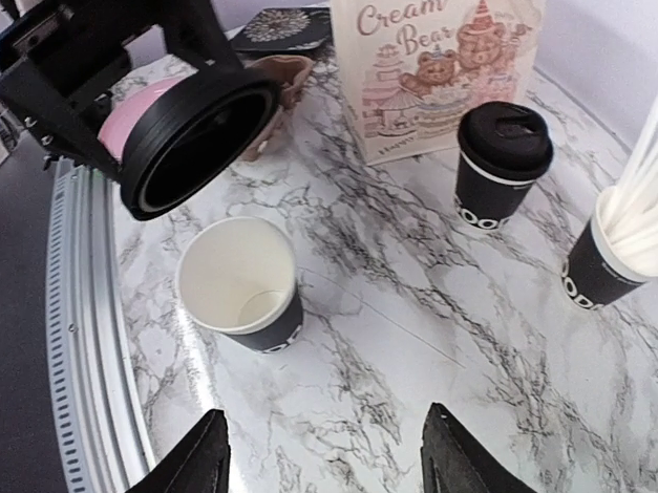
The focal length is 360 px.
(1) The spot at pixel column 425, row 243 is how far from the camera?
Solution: 14.1 in
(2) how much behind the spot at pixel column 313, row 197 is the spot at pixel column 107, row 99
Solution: 7.2 in
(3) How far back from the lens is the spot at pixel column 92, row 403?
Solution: 11.8 in
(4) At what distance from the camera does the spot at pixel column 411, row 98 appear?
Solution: 13.5 in
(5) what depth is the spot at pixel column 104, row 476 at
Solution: 10.3 in
